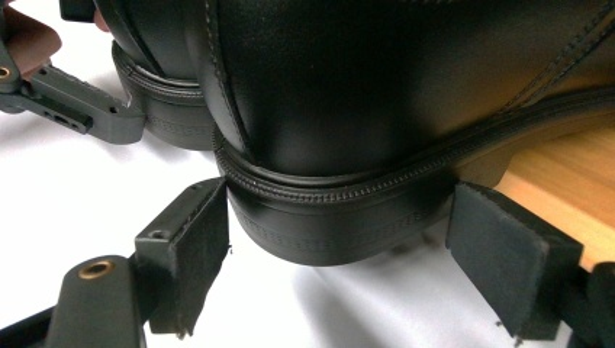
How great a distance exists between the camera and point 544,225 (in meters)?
0.065

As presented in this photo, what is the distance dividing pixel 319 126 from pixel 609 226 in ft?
0.432

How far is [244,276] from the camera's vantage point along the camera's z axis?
141 mm

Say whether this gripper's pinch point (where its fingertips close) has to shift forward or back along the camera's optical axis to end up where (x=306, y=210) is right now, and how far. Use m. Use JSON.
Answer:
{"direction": "back", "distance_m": 0.033}

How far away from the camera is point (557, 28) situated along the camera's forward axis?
0.064 m

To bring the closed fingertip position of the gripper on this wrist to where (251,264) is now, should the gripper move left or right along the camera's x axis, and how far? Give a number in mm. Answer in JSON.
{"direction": "left", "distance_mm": 34}

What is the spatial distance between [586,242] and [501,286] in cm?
7.9

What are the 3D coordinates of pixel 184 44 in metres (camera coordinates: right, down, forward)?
(-0.045, -0.048, 0.116)

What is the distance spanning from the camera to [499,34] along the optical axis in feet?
0.227

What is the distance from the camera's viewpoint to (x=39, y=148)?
0.225 metres

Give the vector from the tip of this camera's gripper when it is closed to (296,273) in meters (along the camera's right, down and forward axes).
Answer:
(-0.013, 0.037, 0.026)

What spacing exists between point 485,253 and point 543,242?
0.058 feet

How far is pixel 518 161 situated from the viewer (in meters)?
0.145

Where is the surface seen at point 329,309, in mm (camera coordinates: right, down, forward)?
(9, 55, 127)

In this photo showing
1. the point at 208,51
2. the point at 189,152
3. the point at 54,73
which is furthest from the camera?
the point at 189,152

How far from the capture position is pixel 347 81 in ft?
0.223

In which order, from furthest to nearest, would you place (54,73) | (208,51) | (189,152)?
(189,152), (54,73), (208,51)

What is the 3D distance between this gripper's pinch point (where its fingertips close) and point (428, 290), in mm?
57

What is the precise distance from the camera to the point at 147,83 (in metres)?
0.132

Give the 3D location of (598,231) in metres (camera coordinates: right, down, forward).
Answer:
(0.113, 0.022, 0.121)

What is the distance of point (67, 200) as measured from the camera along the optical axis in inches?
7.47

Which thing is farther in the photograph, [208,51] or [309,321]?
[309,321]

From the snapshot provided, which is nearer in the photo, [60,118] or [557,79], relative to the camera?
[557,79]

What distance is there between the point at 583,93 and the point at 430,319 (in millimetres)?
90

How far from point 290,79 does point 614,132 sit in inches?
6.53

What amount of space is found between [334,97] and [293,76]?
0.49 inches
